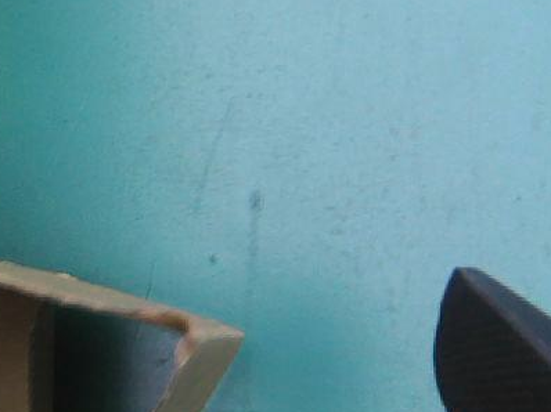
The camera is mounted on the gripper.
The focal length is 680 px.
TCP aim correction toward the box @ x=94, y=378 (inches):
left: 2.2, down: 6.7
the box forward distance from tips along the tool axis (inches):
7.2
